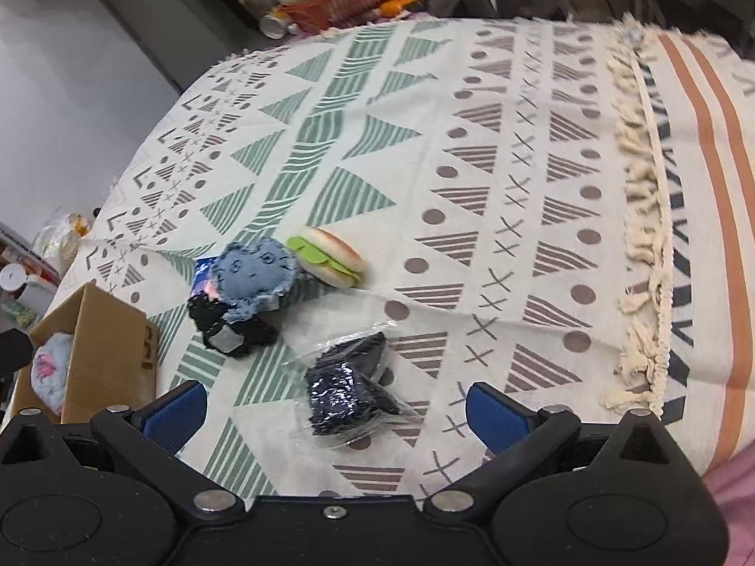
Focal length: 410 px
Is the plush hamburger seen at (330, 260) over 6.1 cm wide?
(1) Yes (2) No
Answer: (2)
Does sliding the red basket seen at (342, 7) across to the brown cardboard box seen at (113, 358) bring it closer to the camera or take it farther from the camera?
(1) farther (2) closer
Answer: (2)
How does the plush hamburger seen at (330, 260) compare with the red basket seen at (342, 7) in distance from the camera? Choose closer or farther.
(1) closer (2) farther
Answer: (1)
